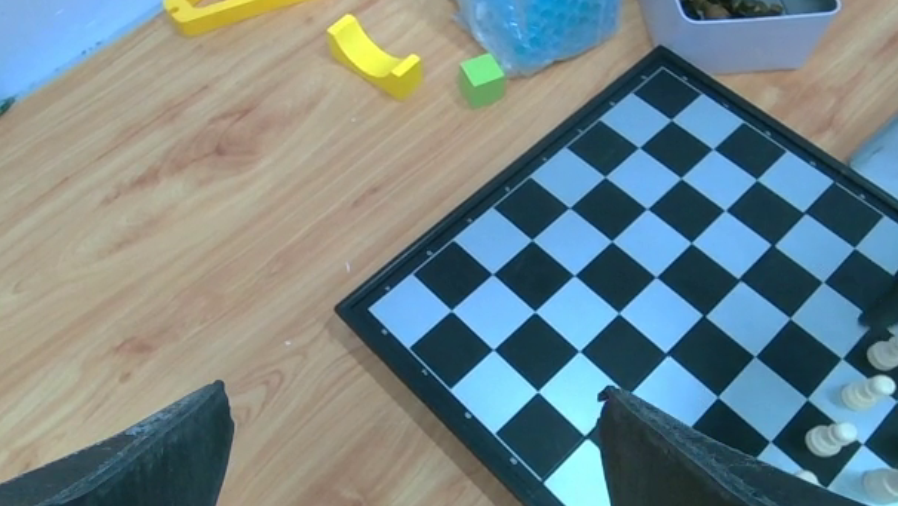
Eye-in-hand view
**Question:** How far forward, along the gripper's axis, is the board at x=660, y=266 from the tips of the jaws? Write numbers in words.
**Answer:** twenty centimetres

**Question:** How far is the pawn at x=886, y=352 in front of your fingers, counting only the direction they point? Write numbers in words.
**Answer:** fourteen centimetres

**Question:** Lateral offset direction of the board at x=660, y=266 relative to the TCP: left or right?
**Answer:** right

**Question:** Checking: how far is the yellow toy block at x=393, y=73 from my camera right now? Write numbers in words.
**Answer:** forty-seven centimetres

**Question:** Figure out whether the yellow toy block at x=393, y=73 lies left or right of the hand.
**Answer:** left

